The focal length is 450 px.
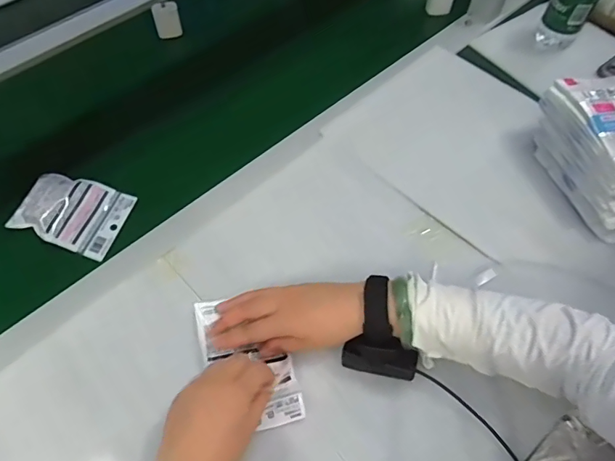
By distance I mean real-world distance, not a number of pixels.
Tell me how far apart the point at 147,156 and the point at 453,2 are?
0.600m

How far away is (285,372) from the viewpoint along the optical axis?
0.463 metres

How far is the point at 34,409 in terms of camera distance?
440 mm

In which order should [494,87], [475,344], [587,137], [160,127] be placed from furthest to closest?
[160,127], [494,87], [587,137], [475,344]

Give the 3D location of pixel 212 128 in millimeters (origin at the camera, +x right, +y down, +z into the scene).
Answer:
(-177, -190, 823)

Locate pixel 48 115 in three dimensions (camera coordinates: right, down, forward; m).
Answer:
(-0.435, -0.192, 0.729)

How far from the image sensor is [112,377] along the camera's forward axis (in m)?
0.461

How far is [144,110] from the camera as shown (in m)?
0.795

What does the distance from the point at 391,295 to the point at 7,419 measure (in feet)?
1.292

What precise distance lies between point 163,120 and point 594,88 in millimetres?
661

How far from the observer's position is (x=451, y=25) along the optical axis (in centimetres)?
76.3

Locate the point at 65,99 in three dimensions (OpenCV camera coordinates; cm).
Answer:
(-41.0, -22.2, 73.8)

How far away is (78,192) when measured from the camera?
56.7cm

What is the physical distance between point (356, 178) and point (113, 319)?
0.322m

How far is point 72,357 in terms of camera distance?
1.533 feet

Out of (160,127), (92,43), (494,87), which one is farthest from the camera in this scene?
(160,127)

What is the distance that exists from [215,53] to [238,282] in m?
0.454

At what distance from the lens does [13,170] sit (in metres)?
0.706

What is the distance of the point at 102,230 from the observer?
561mm

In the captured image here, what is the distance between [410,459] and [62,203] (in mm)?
490

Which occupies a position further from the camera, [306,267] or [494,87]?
[494,87]

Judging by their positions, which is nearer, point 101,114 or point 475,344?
point 475,344

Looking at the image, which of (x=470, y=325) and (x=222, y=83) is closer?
(x=470, y=325)
